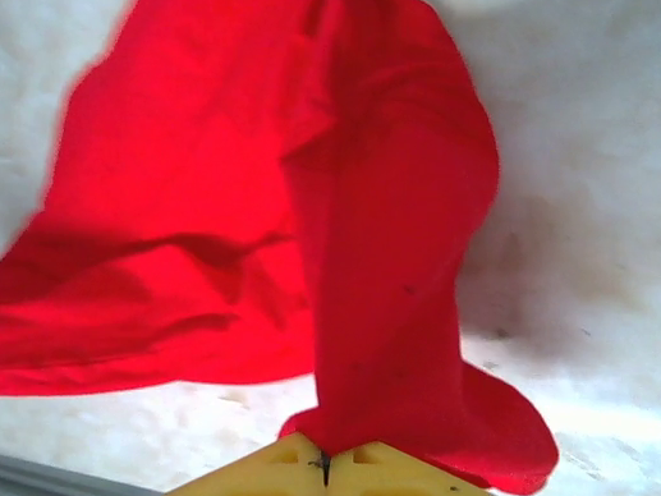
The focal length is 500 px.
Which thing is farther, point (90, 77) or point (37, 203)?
point (37, 203)

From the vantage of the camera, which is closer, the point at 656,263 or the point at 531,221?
the point at 656,263

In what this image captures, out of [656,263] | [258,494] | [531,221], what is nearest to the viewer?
[258,494]

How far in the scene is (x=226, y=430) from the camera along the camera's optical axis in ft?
1.161

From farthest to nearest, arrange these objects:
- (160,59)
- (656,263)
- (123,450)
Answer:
(123,450)
(160,59)
(656,263)

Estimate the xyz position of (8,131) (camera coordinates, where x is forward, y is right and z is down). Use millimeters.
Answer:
(452, -292, -106)

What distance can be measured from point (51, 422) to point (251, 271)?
0.313m

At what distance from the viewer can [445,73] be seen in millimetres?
240

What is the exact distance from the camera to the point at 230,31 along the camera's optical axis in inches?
11.59

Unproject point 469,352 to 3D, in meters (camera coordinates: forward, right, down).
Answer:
(0.260, 0.072, 0.054)

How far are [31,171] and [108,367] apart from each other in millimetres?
206

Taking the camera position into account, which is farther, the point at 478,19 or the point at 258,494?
the point at 478,19

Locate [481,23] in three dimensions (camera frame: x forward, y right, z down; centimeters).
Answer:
(24.3, 7.2, -10.7)

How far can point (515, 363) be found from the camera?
9.82 inches

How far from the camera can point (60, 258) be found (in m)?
0.370

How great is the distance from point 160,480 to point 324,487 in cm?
38.9

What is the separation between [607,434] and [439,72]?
18.7cm

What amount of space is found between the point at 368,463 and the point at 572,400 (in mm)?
198

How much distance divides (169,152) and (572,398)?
27.1 centimetres

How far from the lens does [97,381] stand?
35.8cm

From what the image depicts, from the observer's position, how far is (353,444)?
3.29 inches

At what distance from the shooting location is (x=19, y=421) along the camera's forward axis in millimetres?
499

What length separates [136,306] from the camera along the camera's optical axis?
0.342 m
